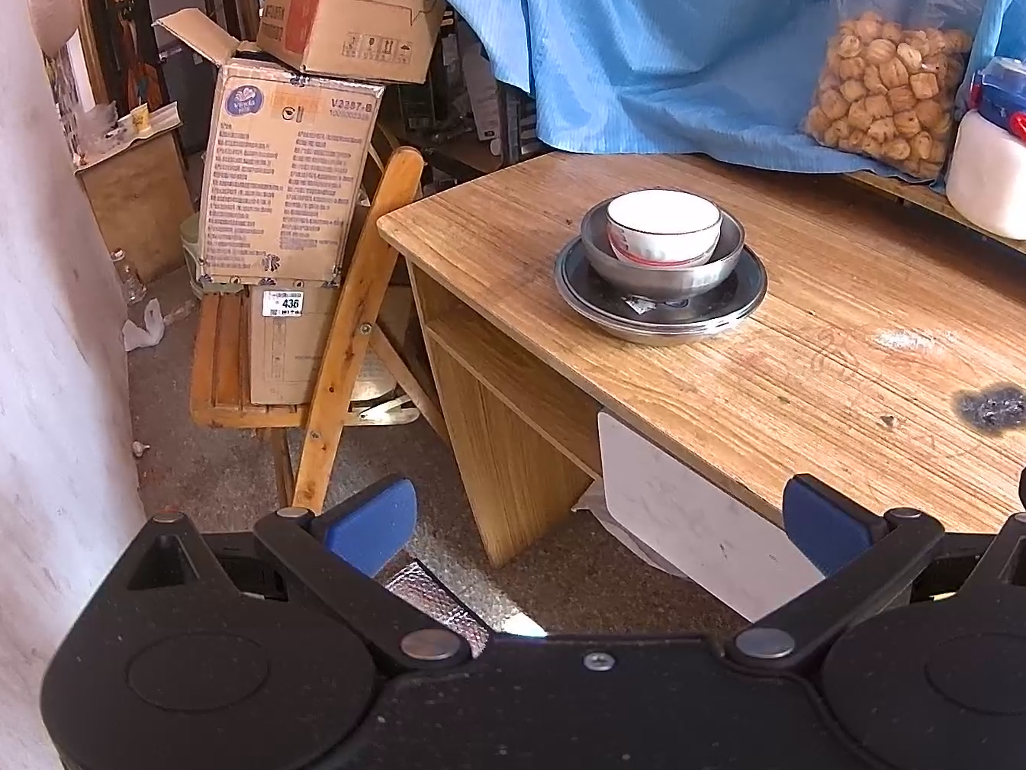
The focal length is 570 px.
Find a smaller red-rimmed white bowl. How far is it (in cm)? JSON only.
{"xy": [654, 227], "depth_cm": 40.4}
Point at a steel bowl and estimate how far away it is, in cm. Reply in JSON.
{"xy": [654, 282], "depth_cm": 39.9}
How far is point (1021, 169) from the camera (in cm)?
37.1
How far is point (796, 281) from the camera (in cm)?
48.2
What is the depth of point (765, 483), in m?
0.317
